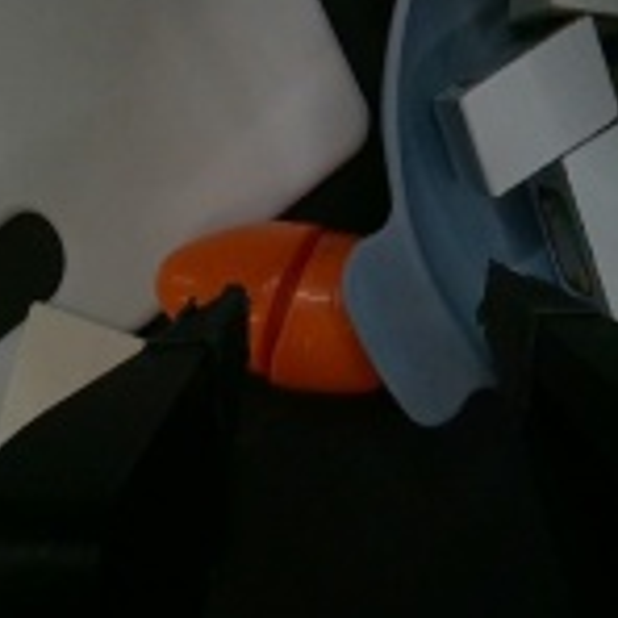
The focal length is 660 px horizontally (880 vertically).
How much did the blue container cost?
The photo doesn't show its price, so I can't tell.

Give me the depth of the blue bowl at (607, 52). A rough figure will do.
approx. 157 millimetres

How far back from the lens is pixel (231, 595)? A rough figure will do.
approx. 210 millimetres

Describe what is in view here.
Two dark gripper fingers reach in from the lower left and lower right of a dim scene. Between and beyond them are a rounded orange object with a groove across it and a curved blue container holding pale, box-shaped pieces. A large whitish flat item with a rounded corner and a dark hole lies at the upper left, on a black surface.

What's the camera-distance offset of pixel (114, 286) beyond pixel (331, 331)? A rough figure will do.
approx. 28 millimetres

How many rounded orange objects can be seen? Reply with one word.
One

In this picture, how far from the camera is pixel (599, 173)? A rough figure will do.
approx. 148 millimetres

